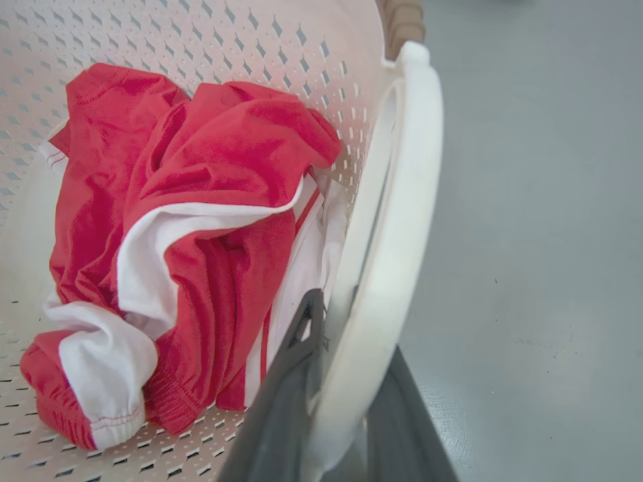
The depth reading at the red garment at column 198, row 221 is 5 inches.
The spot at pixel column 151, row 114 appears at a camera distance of 8 inches.
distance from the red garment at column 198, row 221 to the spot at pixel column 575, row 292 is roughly 12 inches
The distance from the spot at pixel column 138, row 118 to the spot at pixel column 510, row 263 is 12 inches.
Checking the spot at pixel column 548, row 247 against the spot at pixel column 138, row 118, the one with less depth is the spot at pixel column 138, row 118.
